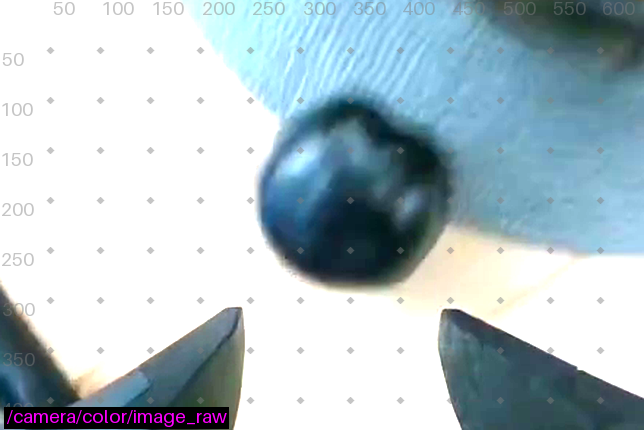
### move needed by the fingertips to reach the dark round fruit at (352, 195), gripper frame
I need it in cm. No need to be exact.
right: 0 cm, up: 3 cm, forward: 2 cm

